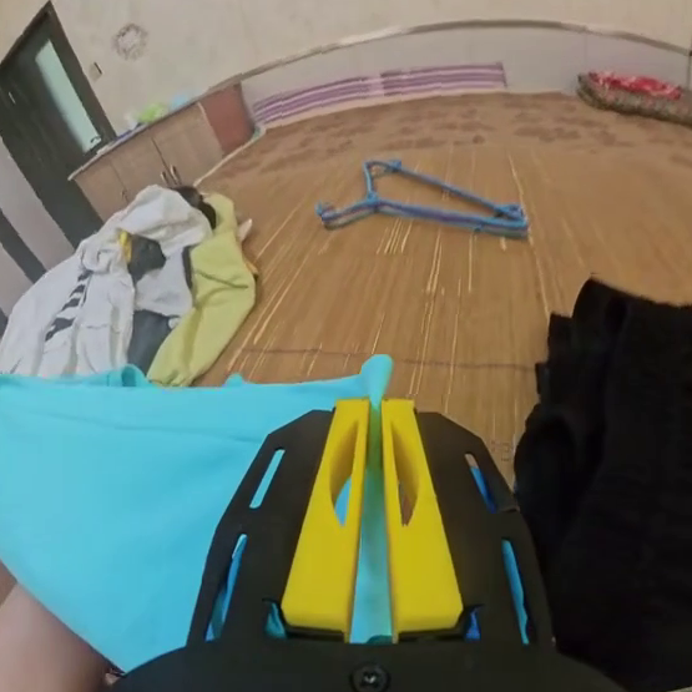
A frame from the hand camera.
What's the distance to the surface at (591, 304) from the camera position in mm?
265
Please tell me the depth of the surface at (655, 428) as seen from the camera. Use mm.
150
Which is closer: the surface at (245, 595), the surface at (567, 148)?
surface at (245, 595)
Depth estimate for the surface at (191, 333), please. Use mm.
456
